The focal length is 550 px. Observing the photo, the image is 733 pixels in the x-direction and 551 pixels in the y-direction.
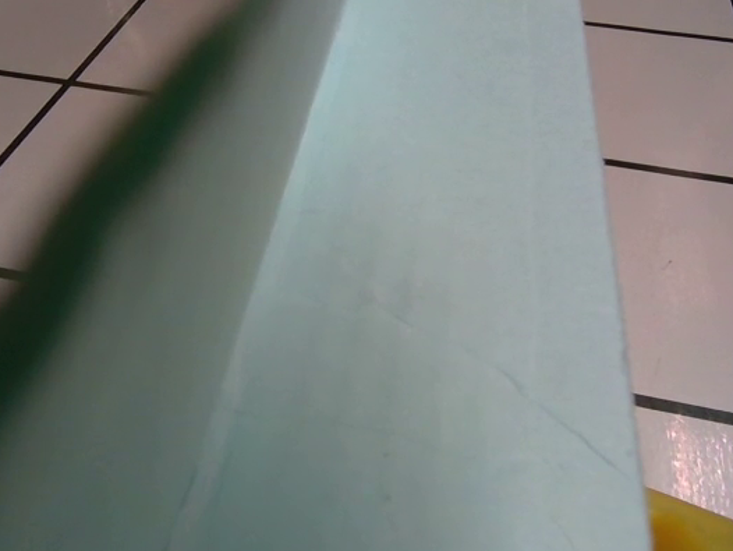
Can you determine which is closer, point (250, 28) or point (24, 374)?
point (24, 374)

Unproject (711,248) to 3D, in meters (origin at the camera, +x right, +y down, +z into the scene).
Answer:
(0.120, -0.009, 0.189)

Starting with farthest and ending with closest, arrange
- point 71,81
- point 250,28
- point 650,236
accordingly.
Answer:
point 250,28
point 71,81
point 650,236

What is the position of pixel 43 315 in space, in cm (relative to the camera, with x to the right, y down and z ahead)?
(-10.2, 1.3, 17.4)

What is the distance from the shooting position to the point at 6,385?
0.526ft

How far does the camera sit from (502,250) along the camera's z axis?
63mm

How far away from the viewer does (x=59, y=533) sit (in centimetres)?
13.7

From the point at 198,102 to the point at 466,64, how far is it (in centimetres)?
18.1

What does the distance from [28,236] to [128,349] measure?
0.07 meters

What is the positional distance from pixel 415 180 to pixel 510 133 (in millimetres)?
16

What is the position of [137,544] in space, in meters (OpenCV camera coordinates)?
(-0.057, 0.066, 0.134)

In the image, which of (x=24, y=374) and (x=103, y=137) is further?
(x=103, y=137)

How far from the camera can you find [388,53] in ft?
0.28

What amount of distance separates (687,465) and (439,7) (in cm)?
13.2

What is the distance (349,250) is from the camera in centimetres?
6.5

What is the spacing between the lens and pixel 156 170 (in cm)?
21.1

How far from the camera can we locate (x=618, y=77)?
0.25 meters

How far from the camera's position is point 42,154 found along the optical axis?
0.721ft

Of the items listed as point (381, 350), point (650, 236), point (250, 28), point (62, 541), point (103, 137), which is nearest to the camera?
point (381, 350)

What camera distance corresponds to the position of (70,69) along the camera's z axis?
253 millimetres

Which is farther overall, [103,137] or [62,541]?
[103,137]
